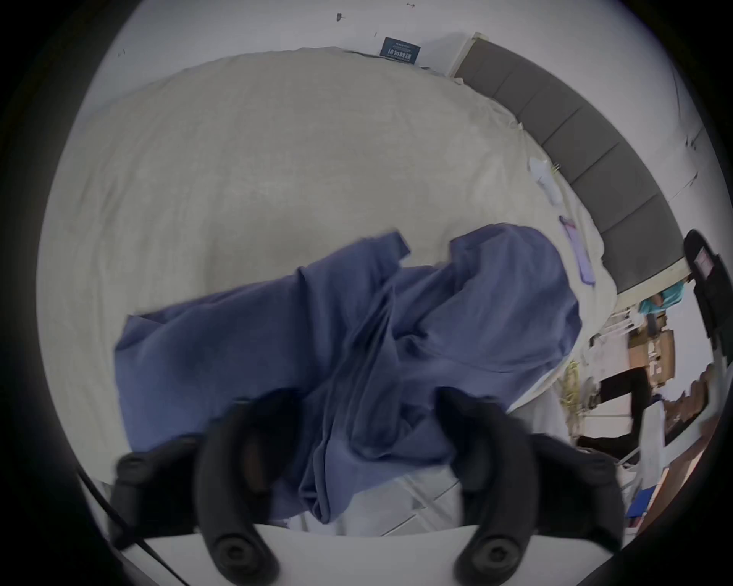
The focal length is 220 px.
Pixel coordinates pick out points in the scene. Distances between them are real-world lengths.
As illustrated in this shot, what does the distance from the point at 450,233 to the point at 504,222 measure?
0.12 meters

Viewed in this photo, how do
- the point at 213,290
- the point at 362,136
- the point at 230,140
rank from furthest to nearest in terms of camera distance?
the point at 362,136 → the point at 230,140 → the point at 213,290

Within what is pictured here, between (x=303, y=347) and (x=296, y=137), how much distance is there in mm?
222

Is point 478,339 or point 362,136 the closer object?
point 478,339

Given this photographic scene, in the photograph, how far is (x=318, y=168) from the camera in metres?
0.19

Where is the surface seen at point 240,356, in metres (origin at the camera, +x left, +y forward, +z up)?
(0.087, 0.129, -0.043)

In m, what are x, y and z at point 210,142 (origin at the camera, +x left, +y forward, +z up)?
(0.179, 0.164, 0.173)

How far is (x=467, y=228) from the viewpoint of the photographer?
22.1cm

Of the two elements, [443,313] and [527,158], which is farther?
[527,158]

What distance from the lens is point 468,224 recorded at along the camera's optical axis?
22.4cm

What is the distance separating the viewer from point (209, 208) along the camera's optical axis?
0.14 meters

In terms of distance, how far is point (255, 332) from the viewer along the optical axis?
0.438 ft

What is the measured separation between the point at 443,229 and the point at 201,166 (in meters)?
0.26

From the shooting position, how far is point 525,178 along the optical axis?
32.7cm

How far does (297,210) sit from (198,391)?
0.16 metres

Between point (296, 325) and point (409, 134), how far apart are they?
293 mm

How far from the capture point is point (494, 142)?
33.7 cm

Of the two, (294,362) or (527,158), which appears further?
(527,158)

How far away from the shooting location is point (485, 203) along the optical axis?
24.9 centimetres

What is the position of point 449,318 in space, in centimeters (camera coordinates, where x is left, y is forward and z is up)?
(-6.5, 16.1, -1.9)

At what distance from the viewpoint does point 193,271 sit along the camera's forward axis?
0.13 metres

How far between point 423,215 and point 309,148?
0.470ft

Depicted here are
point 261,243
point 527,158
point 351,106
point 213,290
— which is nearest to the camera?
point 213,290
